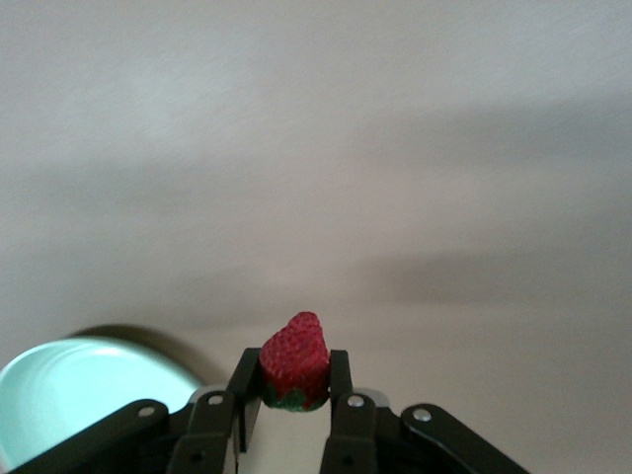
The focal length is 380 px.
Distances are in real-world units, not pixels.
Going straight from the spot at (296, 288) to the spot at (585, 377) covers 208 mm.
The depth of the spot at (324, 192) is 239 mm.
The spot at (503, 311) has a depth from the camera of 252 mm.
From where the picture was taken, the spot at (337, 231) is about 246 mm away.
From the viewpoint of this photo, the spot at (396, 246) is 245 mm away.
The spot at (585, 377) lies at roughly 261 mm from the camera.
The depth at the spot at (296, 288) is 262 mm.
